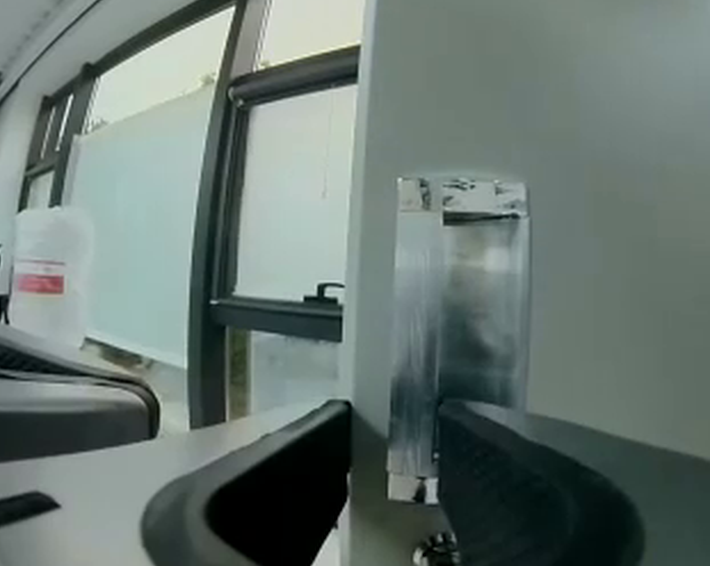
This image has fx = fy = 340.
Input: Depth-wise, the spot at <234, 306> or the spot at <167, 336>: which comes first?
Output: spot at <234, 306>
Input: For this photo, is the spot at <240, 156> or the spot at <140, 128> closer to the camera?
Output: spot at <240, 156>
Input: How far does the spot at <313, 361> lie from the point of view of this shot? Report lengths in metres. Digits only.
Output: 1.24
Input: What depth does the camera see the spot at <190, 103> at? Report lengths in metres. Digits only.
Output: 1.40
Input: How far from the camera would you say the spot at <163, 329> is? Report lengths in metres. Digits only.
Output: 1.44
